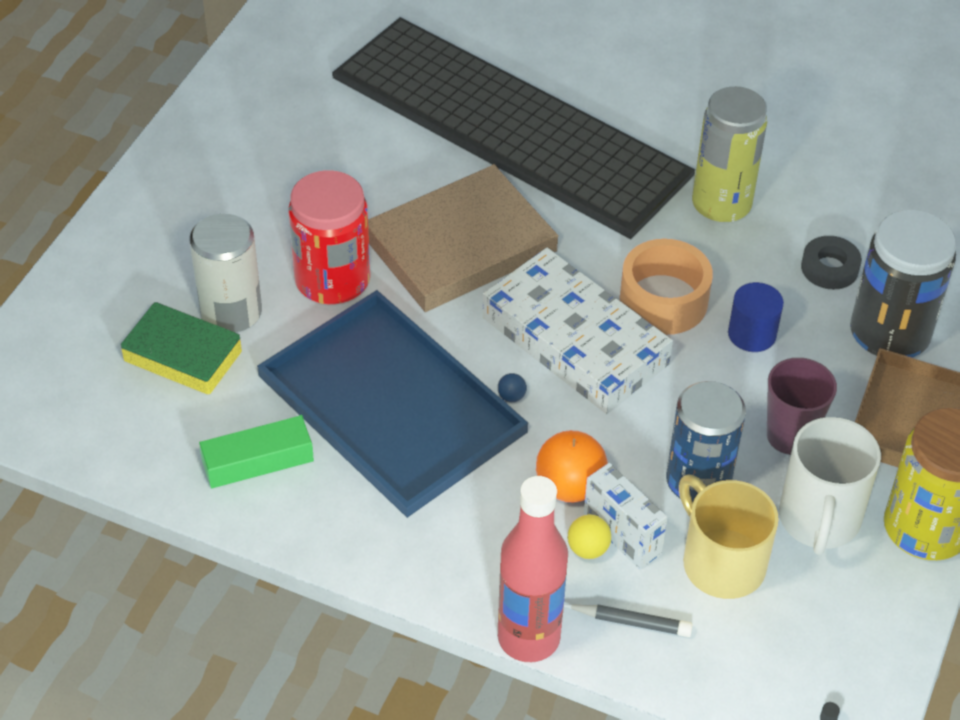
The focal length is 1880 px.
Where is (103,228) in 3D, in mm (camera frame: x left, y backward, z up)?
(420, -2098, 147)

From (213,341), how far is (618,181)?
50.3cm

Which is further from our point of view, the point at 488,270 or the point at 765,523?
the point at 488,270

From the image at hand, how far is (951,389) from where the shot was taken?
77.32 inches

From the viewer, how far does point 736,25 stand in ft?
7.668

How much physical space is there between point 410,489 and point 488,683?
79.0cm

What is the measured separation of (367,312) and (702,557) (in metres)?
0.479

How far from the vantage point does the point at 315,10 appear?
2.343 meters

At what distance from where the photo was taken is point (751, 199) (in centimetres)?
210.5

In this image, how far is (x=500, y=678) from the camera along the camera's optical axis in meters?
2.596

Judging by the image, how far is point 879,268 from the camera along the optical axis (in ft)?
6.253

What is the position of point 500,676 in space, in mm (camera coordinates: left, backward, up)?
(-28, -2598, -437)

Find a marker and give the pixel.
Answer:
[635, 619]

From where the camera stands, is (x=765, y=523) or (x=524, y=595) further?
(x=765, y=523)

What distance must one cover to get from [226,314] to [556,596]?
1.693 feet

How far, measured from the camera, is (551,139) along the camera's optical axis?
217.6 centimetres

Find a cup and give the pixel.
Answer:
[796,399]

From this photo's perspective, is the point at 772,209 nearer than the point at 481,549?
No

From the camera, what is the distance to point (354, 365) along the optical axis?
1.972 m
